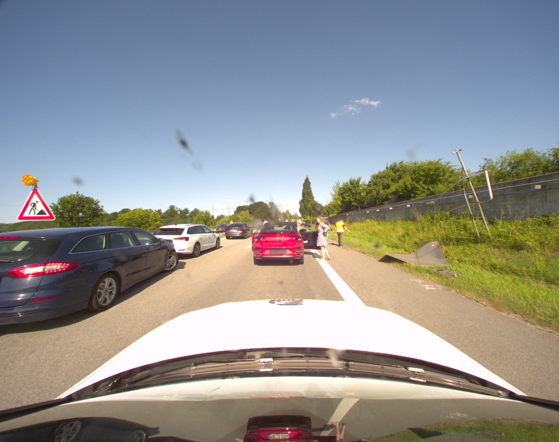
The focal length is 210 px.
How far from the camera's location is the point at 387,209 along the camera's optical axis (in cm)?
1765

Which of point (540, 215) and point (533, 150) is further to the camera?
point (533, 150)

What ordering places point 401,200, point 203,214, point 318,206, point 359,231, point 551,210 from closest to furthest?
point 551,210 < point 401,200 < point 359,231 < point 318,206 < point 203,214

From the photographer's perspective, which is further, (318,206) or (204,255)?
(318,206)

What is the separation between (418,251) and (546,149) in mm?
6018

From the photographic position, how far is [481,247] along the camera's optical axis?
7391 millimetres

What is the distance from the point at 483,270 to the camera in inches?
247

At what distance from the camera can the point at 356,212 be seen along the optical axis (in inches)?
1002

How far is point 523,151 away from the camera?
8.48m

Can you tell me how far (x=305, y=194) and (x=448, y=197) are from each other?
53566 mm

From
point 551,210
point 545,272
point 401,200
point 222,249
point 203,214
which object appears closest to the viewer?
point 545,272

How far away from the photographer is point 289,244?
697cm

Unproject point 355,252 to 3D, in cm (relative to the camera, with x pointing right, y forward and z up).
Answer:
(353, 1016, -155)

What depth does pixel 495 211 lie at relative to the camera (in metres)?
8.76

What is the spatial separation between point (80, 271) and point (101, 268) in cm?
36

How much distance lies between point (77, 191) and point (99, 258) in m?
38.4

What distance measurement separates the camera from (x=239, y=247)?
497 inches

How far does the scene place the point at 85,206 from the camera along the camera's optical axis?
101 ft

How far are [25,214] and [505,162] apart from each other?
1821cm

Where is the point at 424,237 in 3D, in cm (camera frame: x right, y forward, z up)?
(719, 1070, -91)

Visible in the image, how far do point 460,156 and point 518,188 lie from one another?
2.63 m

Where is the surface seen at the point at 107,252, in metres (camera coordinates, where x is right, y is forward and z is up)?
(-3.27, 3.89, -0.61)
